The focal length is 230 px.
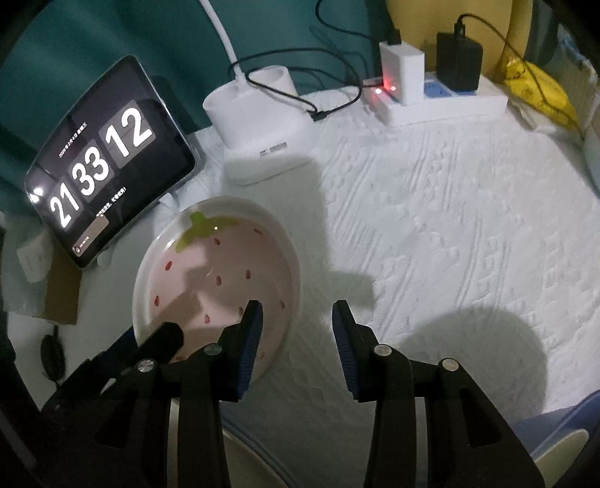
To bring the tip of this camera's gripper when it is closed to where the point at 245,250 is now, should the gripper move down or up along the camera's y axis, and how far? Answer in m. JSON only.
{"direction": "up", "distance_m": 0.033}

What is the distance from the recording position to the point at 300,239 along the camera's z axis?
0.177 meters

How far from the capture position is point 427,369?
6.9cm

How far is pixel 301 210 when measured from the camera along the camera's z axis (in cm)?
18.7

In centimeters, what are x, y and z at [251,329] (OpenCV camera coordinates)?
(-2.0, 3.6, 9.5)

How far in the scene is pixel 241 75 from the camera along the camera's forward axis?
0.176 metres

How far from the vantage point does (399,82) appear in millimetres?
156

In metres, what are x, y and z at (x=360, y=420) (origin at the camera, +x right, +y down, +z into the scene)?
(0.041, 0.112, 0.113)

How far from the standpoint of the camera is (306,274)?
0.164 m

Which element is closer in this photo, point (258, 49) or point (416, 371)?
point (416, 371)

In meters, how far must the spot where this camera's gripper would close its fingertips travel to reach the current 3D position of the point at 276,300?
0.029

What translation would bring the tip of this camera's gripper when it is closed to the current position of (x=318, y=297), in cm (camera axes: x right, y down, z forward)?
(1.4, -0.1, 2.6)

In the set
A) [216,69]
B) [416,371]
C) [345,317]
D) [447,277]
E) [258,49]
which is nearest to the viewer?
[416,371]

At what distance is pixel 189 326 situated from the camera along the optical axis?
0.152 meters

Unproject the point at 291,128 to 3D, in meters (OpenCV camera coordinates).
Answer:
(-0.005, -0.119, 0.213)

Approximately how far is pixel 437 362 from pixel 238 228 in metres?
0.160

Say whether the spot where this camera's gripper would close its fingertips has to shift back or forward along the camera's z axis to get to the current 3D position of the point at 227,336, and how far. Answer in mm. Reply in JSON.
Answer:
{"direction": "back", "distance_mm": 40}

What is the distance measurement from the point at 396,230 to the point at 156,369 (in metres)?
0.166

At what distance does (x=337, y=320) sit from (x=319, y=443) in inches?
3.75

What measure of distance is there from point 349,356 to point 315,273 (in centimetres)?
8.5

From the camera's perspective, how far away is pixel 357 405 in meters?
0.118

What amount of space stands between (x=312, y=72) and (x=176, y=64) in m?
0.165

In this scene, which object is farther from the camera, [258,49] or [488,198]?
[258,49]

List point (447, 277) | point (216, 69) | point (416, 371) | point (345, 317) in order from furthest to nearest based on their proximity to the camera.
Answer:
point (216, 69)
point (447, 277)
point (345, 317)
point (416, 371)

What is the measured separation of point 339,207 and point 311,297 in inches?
2.87

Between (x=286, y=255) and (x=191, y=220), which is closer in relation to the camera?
(x=286, y=255)

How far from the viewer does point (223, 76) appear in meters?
0.203
